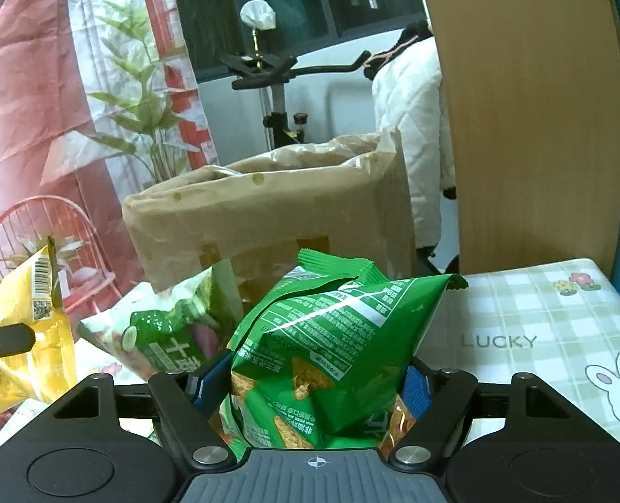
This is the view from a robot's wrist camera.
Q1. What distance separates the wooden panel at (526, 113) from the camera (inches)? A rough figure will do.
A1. About 17 inches.

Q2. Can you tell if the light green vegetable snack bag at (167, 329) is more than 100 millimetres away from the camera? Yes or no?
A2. Yes.

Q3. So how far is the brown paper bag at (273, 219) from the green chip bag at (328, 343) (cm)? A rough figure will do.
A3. About 19 centimetres.

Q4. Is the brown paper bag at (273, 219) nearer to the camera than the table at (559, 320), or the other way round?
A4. The brown paper bag.

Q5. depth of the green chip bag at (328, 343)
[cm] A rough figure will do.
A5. About 10 centimetres.

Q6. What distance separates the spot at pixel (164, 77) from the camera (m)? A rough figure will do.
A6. About 1.00 metres.

